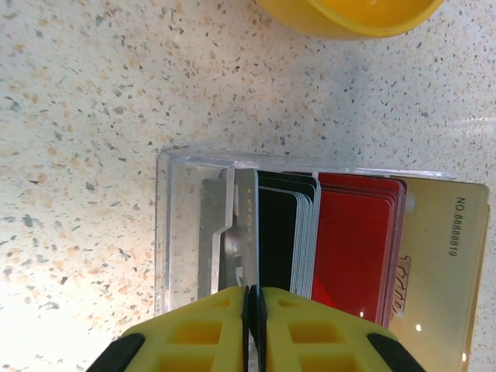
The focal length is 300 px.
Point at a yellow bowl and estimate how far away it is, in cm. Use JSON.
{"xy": [345, 19], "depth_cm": 10.3}
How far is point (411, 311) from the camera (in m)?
0.14
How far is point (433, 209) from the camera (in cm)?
12.9
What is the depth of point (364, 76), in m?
0.19
